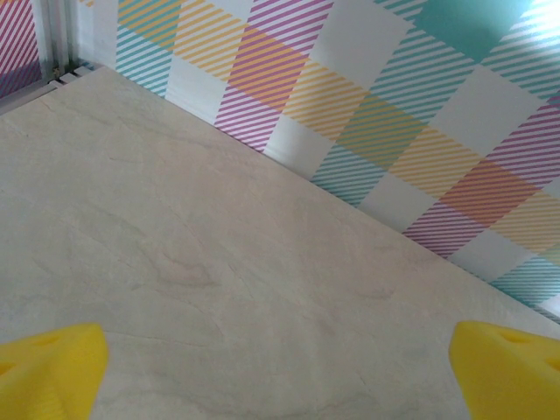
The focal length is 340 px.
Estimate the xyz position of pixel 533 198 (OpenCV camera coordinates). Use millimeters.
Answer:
(348, -17, 458)

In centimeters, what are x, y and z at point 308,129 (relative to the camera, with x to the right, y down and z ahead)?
(4.8, -11.8, 49.5)

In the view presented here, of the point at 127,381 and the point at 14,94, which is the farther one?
the point at 14,94

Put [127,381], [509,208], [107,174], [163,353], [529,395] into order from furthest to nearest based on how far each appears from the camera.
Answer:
1. [509,208]
2. [107,174]
3. [163,353]
4. [127,381]
5. [529,395]

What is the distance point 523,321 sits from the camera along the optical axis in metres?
0.530

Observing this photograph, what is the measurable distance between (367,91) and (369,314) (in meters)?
0.282

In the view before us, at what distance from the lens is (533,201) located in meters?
0.461

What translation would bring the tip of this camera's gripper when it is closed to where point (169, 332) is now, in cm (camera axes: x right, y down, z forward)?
(-10.1, 8.1, 23.3)

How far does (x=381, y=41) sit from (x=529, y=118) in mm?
195

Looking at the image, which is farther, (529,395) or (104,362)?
(104,362)

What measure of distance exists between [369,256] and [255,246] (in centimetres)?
17.4

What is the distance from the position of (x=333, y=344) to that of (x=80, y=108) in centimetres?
44.3

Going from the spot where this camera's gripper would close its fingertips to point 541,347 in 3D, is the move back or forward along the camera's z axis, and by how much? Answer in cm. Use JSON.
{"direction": "back", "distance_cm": 2.0}

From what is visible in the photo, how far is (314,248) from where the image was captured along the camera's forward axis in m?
0.461

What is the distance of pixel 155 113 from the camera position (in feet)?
1.664

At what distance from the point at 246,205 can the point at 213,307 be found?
153 mm

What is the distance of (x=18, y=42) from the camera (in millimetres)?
464

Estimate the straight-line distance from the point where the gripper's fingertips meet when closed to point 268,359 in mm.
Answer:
278

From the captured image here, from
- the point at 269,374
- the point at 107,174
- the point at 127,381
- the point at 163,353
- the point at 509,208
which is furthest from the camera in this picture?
the point at 509,208

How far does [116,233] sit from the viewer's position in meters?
0.369

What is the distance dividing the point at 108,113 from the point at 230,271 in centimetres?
28.3

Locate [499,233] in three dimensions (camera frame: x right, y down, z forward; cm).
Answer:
(33.5, 3.3, 50.8)

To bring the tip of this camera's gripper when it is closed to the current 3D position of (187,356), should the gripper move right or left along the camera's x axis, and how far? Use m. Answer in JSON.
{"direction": "left", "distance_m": 0.082}

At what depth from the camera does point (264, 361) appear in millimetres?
343

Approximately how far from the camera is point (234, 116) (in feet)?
1.703

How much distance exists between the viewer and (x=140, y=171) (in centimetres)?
43.2
